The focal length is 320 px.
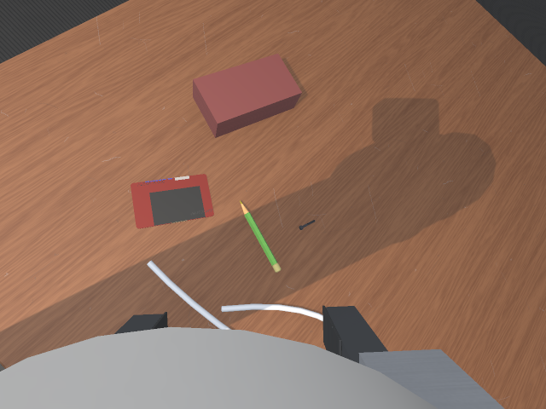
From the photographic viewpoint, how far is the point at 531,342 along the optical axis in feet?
1.41

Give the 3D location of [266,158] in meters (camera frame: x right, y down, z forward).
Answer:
(-0.008, -0.059, 0.410)

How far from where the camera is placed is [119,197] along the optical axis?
0.35 meters

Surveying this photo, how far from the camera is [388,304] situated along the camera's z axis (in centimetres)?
39.4

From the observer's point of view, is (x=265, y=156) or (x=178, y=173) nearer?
(x=178, y=173)

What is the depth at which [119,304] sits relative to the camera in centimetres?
32.3

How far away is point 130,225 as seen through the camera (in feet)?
1.14

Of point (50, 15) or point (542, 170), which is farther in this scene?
point (50, 15)

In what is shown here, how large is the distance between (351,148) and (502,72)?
0.37 m

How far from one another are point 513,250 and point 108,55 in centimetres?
62.2

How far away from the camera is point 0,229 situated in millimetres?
316

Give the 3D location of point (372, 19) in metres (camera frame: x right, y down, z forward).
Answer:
(0.168, -0.314, 0.533)

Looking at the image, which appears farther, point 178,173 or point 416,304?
point 416,304

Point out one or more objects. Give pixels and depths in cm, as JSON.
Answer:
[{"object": "card", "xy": [171, 200], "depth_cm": 36.5}, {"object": "pencil", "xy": [261, 239], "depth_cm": 37.0}, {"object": "block", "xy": [245, 94], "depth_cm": 38.8}, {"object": "bolt", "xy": [301, 227], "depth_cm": 38.9}]

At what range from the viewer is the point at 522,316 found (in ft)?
1.44

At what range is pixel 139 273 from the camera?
336 mm

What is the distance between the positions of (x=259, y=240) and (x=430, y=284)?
0.777ft

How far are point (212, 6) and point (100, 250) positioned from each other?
0.37m
